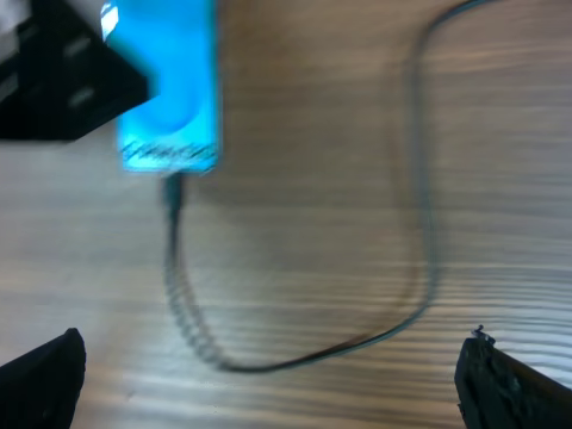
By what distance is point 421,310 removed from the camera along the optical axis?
26.5 centimetres

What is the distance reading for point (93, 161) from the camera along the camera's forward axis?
27.4 cm

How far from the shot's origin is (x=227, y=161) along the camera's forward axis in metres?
0.260

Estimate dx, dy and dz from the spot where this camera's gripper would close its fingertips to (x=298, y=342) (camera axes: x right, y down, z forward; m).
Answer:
(0.013, 0.059, 0.189)

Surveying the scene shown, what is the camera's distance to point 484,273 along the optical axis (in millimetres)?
253

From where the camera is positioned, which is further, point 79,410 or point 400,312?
point 79,410

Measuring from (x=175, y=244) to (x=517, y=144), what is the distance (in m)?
0.232

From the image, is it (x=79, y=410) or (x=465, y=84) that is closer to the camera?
(x=465, y=84)

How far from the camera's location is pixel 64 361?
84 millimetres

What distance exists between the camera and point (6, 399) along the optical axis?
2.58 inches

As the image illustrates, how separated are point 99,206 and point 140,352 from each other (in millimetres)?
121

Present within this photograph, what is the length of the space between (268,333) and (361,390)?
0.263 feet

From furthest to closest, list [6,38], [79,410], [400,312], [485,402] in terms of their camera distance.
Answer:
1. [79,410]
2. [400,312]
3. [6,38]
4. [485,402]

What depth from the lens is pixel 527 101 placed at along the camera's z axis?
0.743 ft

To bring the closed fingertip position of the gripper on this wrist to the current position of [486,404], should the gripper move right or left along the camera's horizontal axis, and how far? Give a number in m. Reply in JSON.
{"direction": "right", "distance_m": 0.047}

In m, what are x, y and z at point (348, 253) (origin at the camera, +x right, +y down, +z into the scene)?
(0.042, 0.026, 0.263)

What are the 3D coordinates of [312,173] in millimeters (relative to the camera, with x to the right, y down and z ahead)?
(17, -27, 253)

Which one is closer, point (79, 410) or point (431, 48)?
point (431, 48)

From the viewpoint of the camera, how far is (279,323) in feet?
0.926

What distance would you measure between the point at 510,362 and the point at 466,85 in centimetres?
19.3

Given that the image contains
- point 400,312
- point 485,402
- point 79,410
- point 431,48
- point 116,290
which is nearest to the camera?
point 485,402

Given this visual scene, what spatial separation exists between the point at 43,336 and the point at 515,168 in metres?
0.376

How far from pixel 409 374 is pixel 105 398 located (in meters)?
0.250

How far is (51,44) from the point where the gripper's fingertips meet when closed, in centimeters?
14.7

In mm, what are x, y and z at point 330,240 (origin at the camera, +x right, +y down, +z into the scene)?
(30, 17, 262)

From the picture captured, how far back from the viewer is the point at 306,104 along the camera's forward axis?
9.60 inches

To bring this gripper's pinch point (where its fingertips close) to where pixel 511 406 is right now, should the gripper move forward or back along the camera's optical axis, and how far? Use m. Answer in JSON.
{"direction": "back", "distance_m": 0.018}
